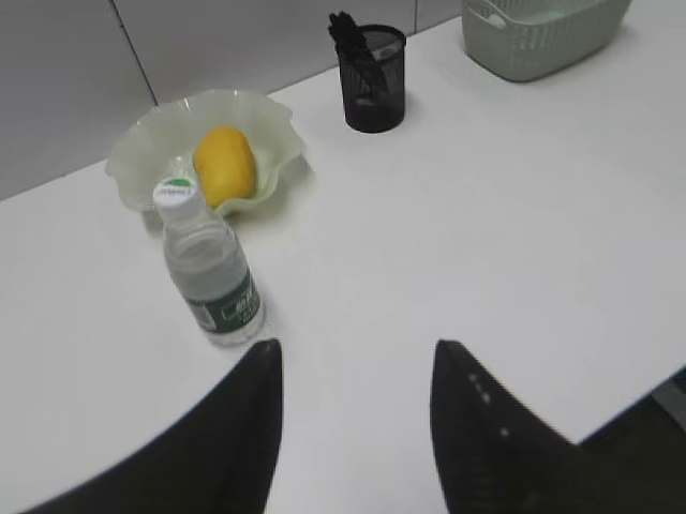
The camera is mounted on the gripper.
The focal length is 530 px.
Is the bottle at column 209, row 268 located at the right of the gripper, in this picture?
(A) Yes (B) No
B
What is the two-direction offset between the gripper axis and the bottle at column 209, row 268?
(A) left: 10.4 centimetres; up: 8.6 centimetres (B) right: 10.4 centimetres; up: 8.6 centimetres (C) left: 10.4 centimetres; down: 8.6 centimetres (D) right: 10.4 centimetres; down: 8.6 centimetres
C
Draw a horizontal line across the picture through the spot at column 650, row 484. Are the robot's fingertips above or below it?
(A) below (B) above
B
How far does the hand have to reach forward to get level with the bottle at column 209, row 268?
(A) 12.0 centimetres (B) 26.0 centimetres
B
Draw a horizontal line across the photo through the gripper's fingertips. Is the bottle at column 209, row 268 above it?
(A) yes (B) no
A
